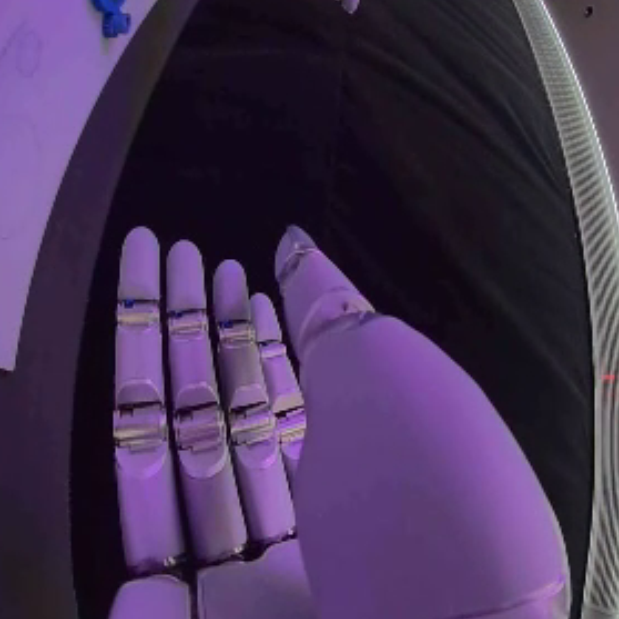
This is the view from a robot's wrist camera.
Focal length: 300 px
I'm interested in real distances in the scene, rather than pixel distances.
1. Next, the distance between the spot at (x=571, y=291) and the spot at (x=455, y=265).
around 0.694 m
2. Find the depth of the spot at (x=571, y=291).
around 0.931 m
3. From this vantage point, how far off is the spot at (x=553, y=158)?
around 1.116 m
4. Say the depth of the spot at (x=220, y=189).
around 0.600 m
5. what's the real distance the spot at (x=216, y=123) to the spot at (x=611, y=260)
around 1.609 m
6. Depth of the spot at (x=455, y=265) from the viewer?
around 0.746 m
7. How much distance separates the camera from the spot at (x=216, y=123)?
around 0.635 m
